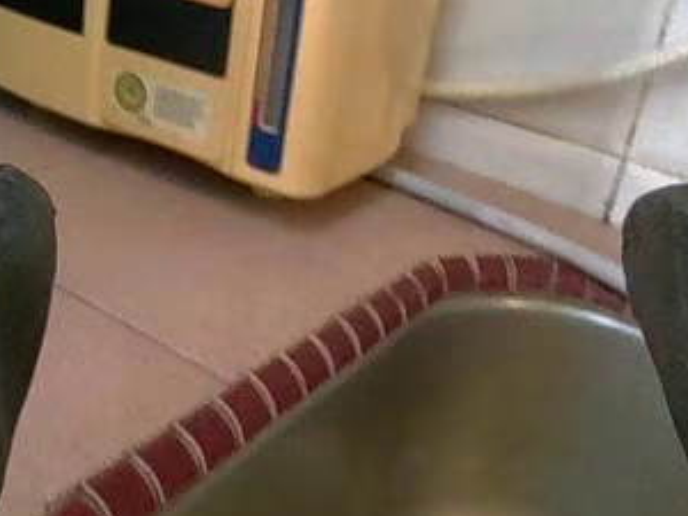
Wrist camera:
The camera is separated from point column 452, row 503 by 45.2 cm.
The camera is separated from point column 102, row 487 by 25.7 cm.
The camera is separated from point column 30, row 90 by 44.7 cm.
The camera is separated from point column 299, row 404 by 32.8 cm.
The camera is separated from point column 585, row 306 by 43.1 cm.
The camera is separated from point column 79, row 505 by 24.9 cm.
